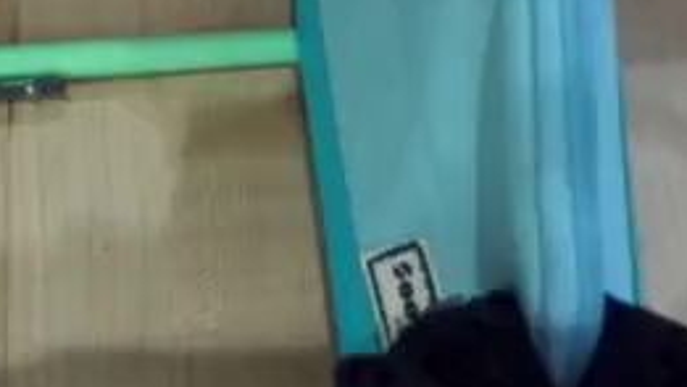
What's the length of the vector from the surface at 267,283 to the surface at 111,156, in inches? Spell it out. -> Two inches
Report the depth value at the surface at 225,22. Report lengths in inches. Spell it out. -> Eleven inches
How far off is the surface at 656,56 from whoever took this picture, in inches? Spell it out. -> Twelve inches
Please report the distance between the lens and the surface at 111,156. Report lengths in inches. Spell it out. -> Eleven inches
